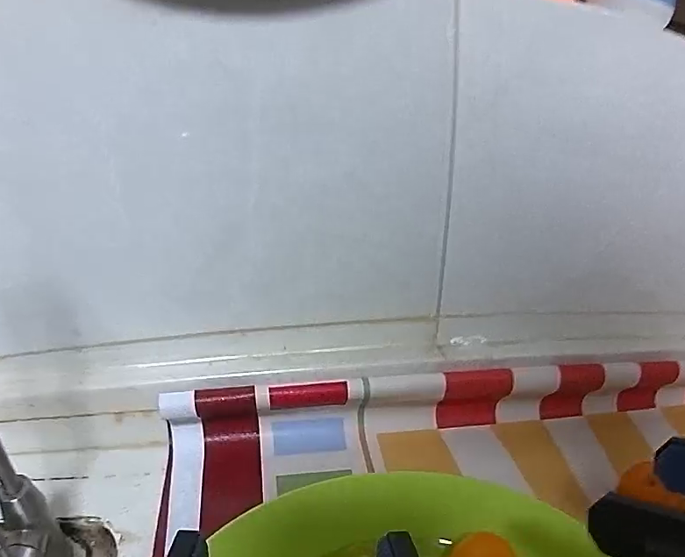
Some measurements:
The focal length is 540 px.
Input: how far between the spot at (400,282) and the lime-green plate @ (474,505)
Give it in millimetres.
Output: about 122 millimetres
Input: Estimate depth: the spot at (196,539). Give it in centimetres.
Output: about 10.3 centimetres
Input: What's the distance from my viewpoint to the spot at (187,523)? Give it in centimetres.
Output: about 23.6 centimetres
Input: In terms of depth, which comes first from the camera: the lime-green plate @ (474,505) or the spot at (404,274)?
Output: the lime-green plate @ (474,505)
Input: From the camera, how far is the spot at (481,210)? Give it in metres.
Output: about 0.279 metres
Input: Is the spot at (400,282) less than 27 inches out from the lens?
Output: yes
